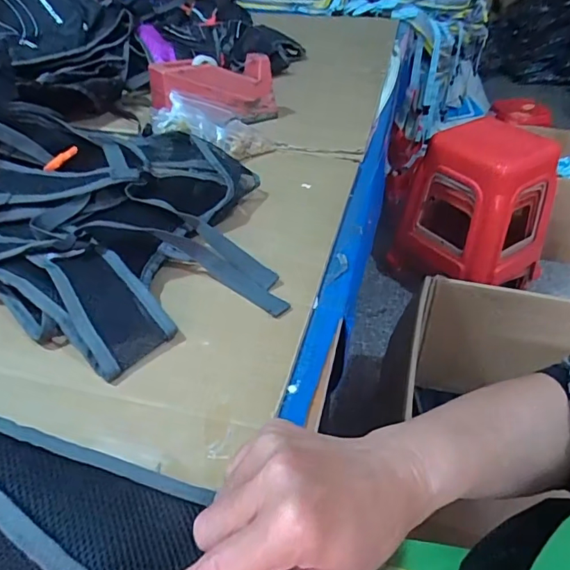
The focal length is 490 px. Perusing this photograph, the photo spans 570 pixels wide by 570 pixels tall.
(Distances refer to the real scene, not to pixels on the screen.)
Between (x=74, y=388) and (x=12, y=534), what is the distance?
0.163m

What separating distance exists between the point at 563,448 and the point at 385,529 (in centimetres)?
16.0

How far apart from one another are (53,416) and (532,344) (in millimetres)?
1134

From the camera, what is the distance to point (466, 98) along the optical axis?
7.640 feet

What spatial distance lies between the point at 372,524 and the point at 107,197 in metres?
0.462

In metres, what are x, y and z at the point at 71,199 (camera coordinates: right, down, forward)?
(-0.230, -0.093, 0.536)

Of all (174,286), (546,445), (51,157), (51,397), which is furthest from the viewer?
(51,157)

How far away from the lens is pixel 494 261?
153.3 centimetres

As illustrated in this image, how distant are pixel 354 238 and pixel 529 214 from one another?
116.1 cm

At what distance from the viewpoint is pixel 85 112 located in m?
0.829

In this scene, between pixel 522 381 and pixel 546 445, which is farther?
pixel 522 381

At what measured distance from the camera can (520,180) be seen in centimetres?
141.6

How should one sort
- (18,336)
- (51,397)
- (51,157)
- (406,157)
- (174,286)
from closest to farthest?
(51,397), (18,336), (174,286), (51,157), (406,157)

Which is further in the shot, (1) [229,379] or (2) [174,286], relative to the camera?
(2) [174,286]

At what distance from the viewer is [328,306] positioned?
48.6 cm

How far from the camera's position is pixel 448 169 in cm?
152.8

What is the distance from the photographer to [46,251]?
468mm

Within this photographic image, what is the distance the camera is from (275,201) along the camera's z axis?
25.10 inches

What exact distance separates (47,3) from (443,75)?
4.893 feet

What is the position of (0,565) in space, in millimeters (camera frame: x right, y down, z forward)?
(-139, 137, 251)

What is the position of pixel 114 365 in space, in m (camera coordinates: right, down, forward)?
(-0.140, 0.066, 0.412)

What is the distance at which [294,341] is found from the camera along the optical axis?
44.7 cm

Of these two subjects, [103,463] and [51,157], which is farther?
[51,157]
